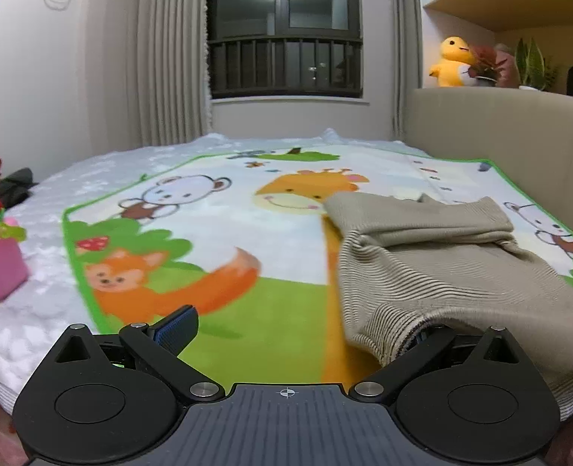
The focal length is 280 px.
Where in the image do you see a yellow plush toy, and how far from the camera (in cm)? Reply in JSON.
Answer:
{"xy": [452, 60], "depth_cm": 106.6}

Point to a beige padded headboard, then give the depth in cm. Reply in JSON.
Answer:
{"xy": [491, 124], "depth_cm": 70.3}

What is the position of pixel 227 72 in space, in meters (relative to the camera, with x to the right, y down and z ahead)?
(-0.518, -1.402, 2.126)

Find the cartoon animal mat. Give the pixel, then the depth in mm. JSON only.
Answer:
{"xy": [218, 225], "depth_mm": 416}

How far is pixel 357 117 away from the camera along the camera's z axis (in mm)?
2159

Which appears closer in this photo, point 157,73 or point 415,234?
point 415,234

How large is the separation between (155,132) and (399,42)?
215.8 cm

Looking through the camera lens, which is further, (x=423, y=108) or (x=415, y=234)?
(x=423, y=108)

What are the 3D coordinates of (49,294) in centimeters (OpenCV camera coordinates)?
(-29.2, 7.3, 24.5)

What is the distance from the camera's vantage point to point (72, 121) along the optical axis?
1268 millimetres

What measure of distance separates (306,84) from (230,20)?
929mm

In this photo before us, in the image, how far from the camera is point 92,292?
0.832ft

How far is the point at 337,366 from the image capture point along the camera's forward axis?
18.8 cm

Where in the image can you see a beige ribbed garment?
(435, 270)

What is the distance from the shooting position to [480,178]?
2.280 feet

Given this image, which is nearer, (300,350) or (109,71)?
(300,350)

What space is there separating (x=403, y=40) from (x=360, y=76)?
518mm

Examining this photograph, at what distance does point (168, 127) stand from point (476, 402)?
2.450m

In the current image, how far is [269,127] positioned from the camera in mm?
2213

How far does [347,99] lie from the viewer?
6.921 ft

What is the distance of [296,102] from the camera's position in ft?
7.015
